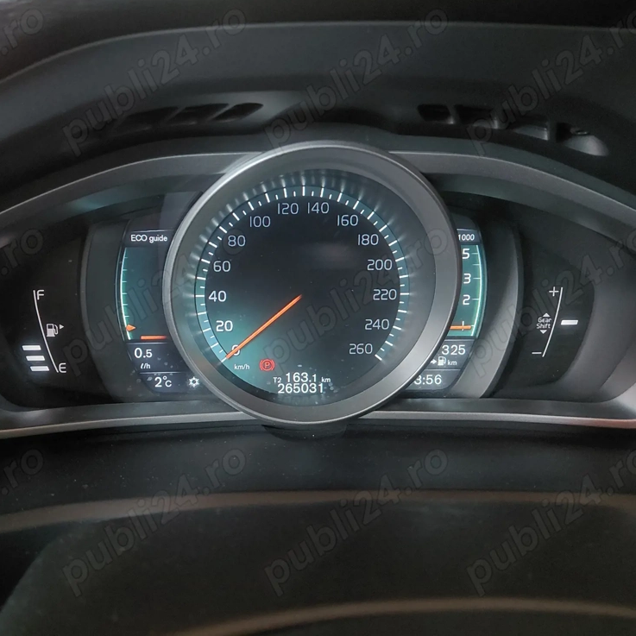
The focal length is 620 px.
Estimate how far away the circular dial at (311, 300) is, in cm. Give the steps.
Opposite edges: (162, 283), (461, 283)
Actual size ≈ 13.5 cm
Size in pixels = 461 − 162 = 299 px
Depth = focal length × actual size ÷ size in pixels = 620 × 13.5 ÷ 299 = 28.0 cm
